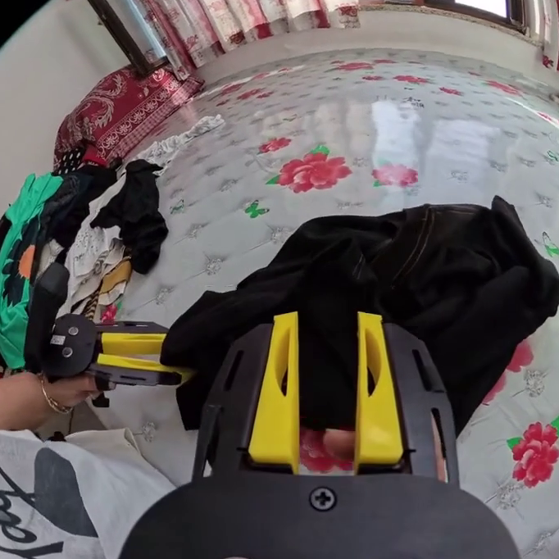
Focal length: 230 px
The z-distance from the camera to pixel x=124, y=402 is 12.5 inches.
The distance between the camera and pixel x=332, y=204 comes out to 14.8 inches.
Pixel x=420, y=161 sits 14.9 inches from the camera.
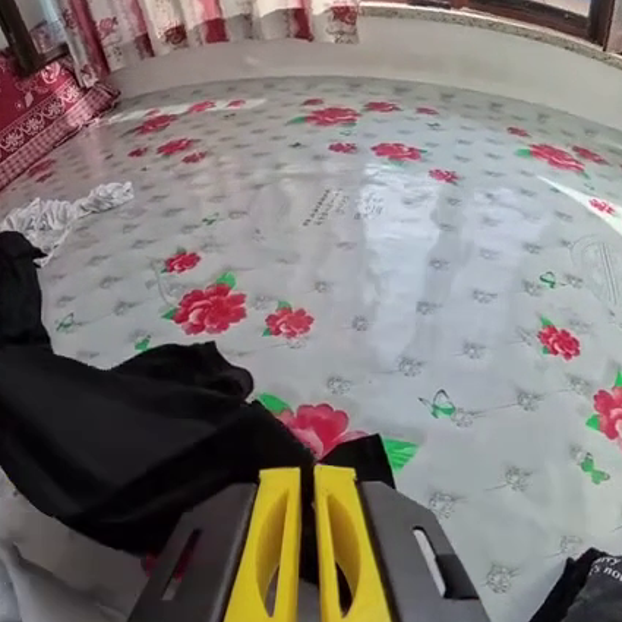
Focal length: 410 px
The z-distance from the camera to pixel x=65, y=155 is 67.1 inches.
The distance between the camera and pixel x=584, y=353 comes out to 26.8 inches.
Pixel x=306, y=318 sits 29.8 inches from the camera.
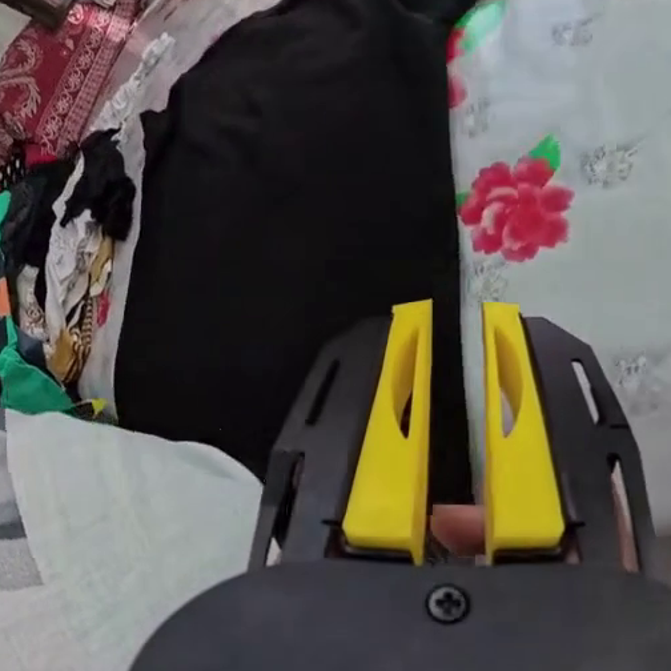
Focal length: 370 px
The z-distance from the camera to pixel x=346, y=128 is 12.1 inches.
The distance between the camera and pixel x=597, y=23 comes out to 7.6 inches.
Pixel x=422, y=274 sits 10.5 inches from the camera.
